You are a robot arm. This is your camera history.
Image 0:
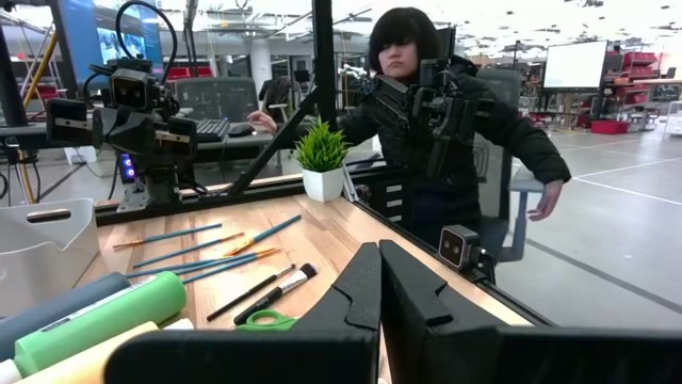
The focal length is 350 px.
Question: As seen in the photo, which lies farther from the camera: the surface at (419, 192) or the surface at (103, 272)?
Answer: surface at (419, 192)

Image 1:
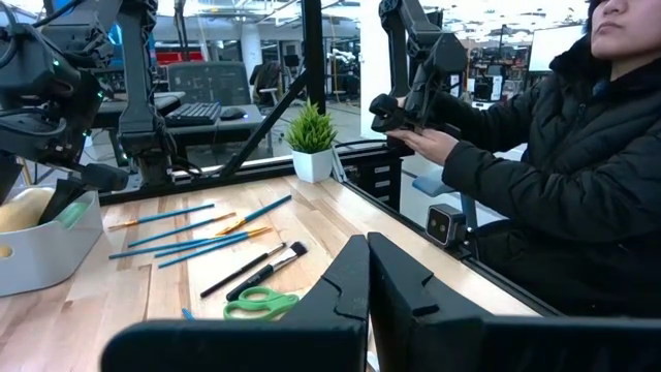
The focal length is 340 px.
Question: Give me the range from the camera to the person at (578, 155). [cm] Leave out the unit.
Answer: 49.0

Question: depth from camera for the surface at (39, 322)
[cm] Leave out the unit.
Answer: 34.7

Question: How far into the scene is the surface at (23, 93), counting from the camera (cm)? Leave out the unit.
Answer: 37.1

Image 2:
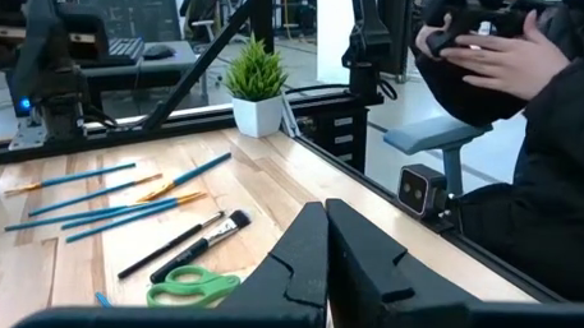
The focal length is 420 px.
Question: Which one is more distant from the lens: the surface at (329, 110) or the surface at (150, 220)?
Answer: surface at (329, 110)

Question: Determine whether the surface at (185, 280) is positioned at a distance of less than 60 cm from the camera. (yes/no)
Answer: Yes

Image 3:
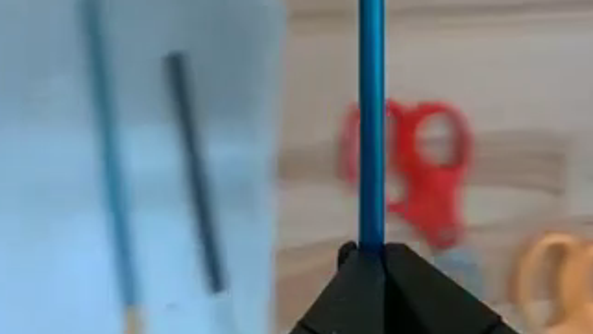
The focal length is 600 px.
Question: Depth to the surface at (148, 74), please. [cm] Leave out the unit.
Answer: 25.0

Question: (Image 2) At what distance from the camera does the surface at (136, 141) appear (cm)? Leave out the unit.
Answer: 72.6

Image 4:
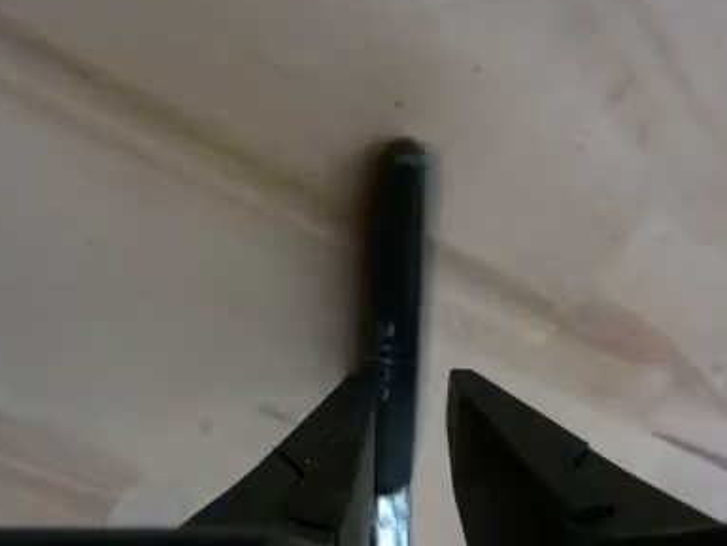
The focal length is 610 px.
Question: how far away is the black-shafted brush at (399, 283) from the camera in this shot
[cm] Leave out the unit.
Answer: 10.8

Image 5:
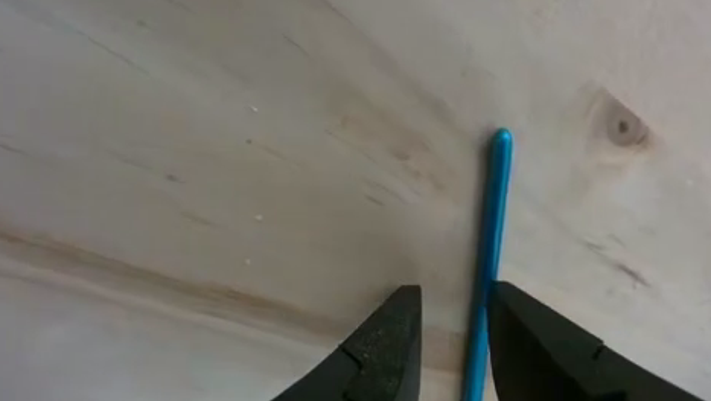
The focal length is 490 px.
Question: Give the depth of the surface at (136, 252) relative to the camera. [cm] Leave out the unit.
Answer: 9.1

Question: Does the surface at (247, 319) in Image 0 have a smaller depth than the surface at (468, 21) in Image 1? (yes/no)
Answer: Yes

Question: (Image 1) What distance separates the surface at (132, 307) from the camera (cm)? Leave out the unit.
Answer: 36.5

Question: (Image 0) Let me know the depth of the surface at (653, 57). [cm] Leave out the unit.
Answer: 400.3

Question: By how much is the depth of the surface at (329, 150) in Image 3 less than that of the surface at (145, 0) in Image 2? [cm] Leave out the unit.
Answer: 161.7

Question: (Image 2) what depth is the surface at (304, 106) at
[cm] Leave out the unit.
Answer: 83.0

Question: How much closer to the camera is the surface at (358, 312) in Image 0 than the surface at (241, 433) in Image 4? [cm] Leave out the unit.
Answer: 5.4

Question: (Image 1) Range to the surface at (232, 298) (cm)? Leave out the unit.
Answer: 37.1

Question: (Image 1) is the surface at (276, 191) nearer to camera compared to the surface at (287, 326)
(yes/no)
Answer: No

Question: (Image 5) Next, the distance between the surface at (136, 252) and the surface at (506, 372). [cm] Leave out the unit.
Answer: 7.0

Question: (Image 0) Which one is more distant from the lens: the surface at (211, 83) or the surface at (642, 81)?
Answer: surface at (642, 81)

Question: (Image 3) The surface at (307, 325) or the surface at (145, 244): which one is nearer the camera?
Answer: surface at (307, 325)

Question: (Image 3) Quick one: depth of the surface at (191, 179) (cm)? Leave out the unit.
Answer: 26.2

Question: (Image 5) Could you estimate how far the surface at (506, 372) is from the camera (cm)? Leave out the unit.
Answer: 8.7

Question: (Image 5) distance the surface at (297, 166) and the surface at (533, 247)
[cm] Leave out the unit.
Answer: 5.9

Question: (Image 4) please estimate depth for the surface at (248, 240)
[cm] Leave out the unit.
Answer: 10.0

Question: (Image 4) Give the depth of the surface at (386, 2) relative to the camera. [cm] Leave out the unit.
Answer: 9.1

